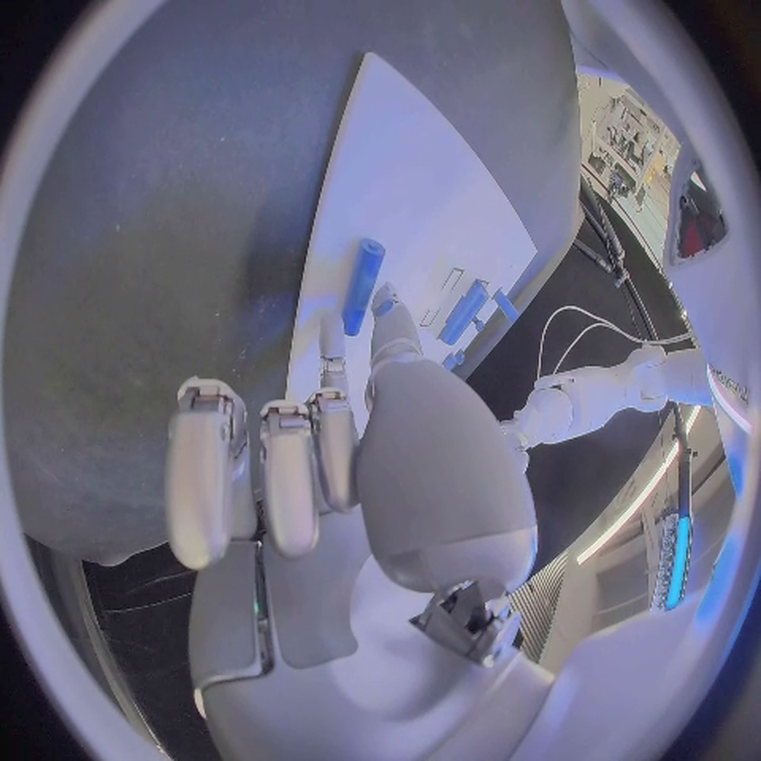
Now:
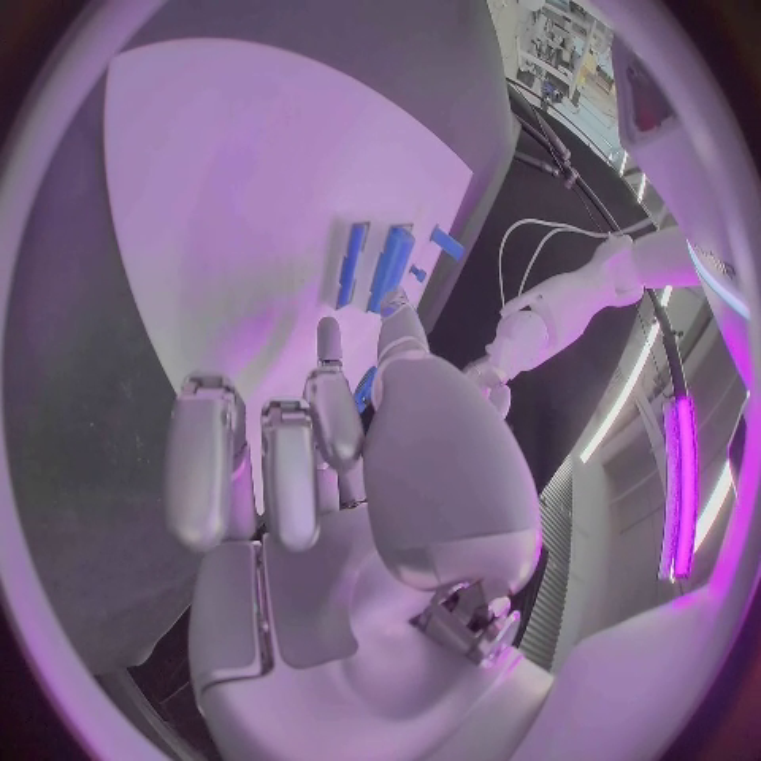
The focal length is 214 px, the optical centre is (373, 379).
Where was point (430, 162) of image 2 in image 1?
[509, 237]
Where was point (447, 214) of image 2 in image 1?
[510, 281]
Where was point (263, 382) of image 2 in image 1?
[347, 360]
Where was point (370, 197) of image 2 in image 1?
[465, 251]
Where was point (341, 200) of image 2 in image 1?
[448, 246]
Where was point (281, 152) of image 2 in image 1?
[430, 198]
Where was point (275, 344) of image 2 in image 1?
[368, 333]
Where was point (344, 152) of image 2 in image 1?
[462, 214]
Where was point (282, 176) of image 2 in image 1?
[425, 214]
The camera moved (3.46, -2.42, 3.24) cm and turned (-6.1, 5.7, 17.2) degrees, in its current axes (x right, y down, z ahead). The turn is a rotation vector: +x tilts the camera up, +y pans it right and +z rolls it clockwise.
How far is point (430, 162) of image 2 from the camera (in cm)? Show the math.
In image 1: (509, 237)
Lens distortion: too large to triangulate
Depth by eye: about 15.7 cm
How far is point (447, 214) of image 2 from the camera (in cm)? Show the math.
In image 1: (510, 281)
Lens distortion: too large to triangulate
Depth by eye: about 26.3 cm
